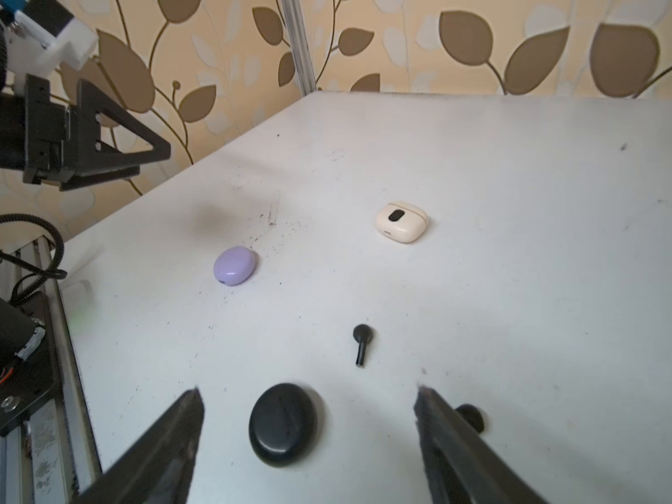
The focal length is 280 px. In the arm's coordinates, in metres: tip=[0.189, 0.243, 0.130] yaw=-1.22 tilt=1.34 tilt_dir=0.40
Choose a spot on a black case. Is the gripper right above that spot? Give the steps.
Black case: at (283, 423)
Where the gripper would land: (351, 494)
Error right in the image ≈ -0.040 m
Error up in the image ≈ 0.034 m
Image right, in the arm's axes = (cos(yaw), sin(yaw)) = (cos(-1.22), sin(-1.22)) = (0.344, -0.939)
Image up, in the arm's axes = (-sin(yaw), cos(yaw)) = (0.939, 0.344)
Move = error right * image right + error up * image up = -0.040 * (0.344, -0.939) + 0.034 * (0.939, 0.344) = (0.018, 0.049) m
New position = tip + move = (0.189, 0.243) + (0.018, 0.049) = (0.207, 0.292) m
Length of the move = sqrt(0.018^2 + 0.049^2) = 0.052 m
Lined up (within 0.02 m)? 0.052 >= 0.02, so no
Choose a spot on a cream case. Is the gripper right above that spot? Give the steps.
Cream case: at (401, 221)
Where the gripper would land: (351, 494)
Error right in the image ≈ 0.083 m
Error up in the image ≈ 0.203 m
Image right, in the arm's axes = (cos(yaw), sin(yaw)) = (cos(-1.22), sin(-1.22)) = (0.344, -0.939)
Image up, in the arm's axes = (-sin(yaw), cos(yaw)) = (0.939, 0.344)
Move = error right * image right + error up * image up = 0.083 * (0.344, -0.939) + 0.203 * (0.939, 0.344) = (0.219, -0.008) m
New position = tip + move = (0.189, 0.243) + (0.219, -0.008) = (0.408, 0.235) m
Length of the move = sqrt(0.219^2 + (-0.008)^2) = 0.219 m
Lined up (within 0.02 m)? 0.219 >= 0.02, so no
